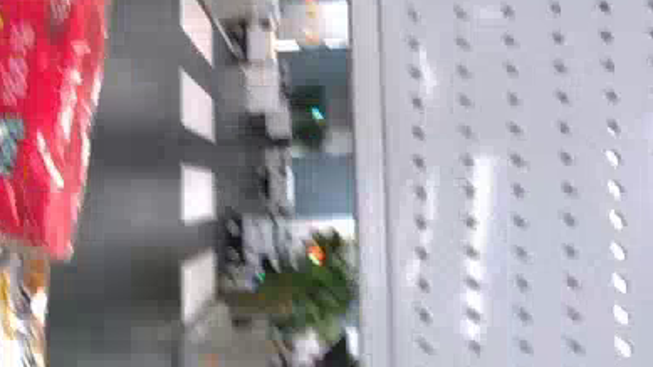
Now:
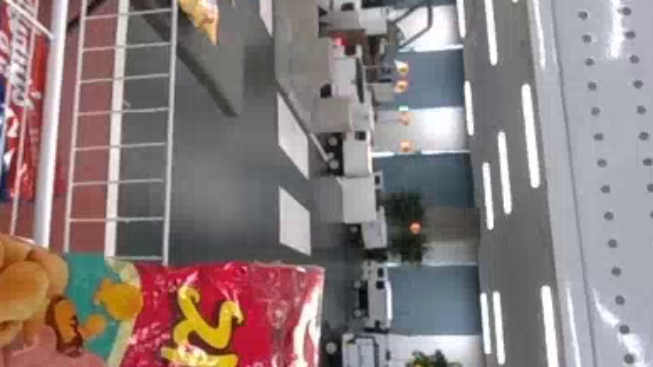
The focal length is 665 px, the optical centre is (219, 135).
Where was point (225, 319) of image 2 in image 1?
out of view
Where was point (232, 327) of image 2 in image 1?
out of view
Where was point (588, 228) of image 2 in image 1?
out of view
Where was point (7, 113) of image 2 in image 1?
out of view
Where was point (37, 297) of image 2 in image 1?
out of view
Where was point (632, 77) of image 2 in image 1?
out of view
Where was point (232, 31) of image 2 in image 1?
out of view
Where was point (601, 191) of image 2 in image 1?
out of view
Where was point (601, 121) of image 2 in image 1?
out of view
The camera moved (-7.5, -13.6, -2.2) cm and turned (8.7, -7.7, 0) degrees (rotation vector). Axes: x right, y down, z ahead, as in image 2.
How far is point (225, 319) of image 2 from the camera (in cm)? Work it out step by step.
Match in image 1: out of view, so can't triangulate
Depth by eye ~ 38.7 cm
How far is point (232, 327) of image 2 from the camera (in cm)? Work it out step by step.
Match in image 1: out of view, so can't triangulate
Depth by eye ~ 38.6 cm
